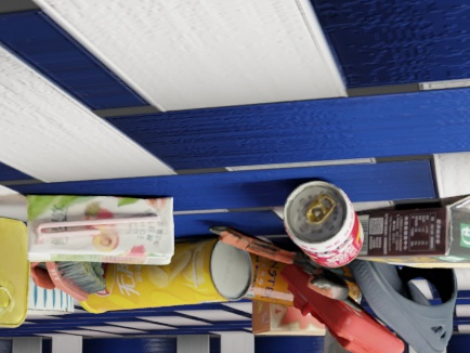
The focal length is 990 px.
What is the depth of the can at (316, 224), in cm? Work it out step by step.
Edges: (322, 180), (323, 267)
True size across the line of sight ≈ 7.0 cm
Size in pixels = sqrt((323 - 322)^2 + (267 - 180)^2) = 87 px
Depth = focal length * true size / size in pixels = 990 * 7.0 / 87 = 79.7 cm
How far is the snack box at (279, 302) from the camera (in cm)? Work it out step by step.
Edges: (259, 256), (259, 335)
True size across the line of sight ≈ 9.4 cm
Size in pixels = 335 - 256 = 79 px
Depth = focal length * true size / size in pixels = 990 * 9.4 / 79 = 117.8 cm
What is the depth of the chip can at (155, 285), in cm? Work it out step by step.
Edges: (79, 301), (248, 286)
True size across the line of sight ≈ 18.9 cm
Size in pixels = sqrt((248 - 79)^2 + (301 - 286)^2) = 170 px
Depth = focal length * true size / size in pixels = 990 * 18.9 / 170 = 110.1 cm
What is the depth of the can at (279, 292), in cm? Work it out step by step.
Edges: (251, 273), (360, 300)
True size across the line of sight ≈ 12.6 cm
Size in pixels = sqrt((360 - 251)^2 + (300 - 273)^2) = 112 px
Depth = focal length * true size / size in pixels = 990 * 12.6 / 112 = 111.4 cm
